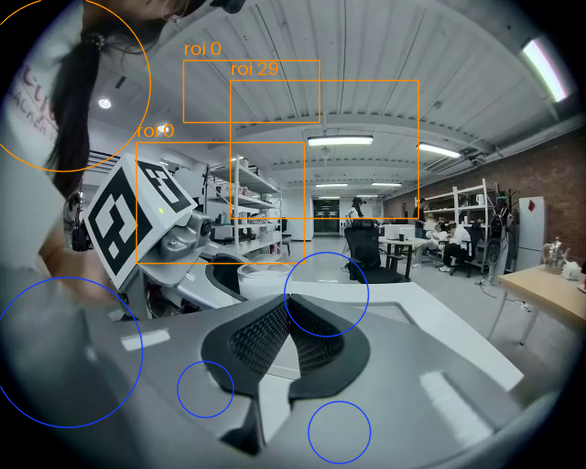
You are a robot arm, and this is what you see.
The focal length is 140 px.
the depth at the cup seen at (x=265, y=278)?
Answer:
Approximately 0.12m.
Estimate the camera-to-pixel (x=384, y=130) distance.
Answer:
Approximately 1.92m.
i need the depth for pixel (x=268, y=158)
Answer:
Approximately 3.53m.
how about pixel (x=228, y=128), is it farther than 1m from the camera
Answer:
Yes.
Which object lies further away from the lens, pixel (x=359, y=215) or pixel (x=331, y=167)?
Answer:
Pixel (x=331, y=167).
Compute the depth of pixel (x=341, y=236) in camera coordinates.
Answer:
Approximately 5.10m.
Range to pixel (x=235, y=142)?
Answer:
Approximately 2.23m.
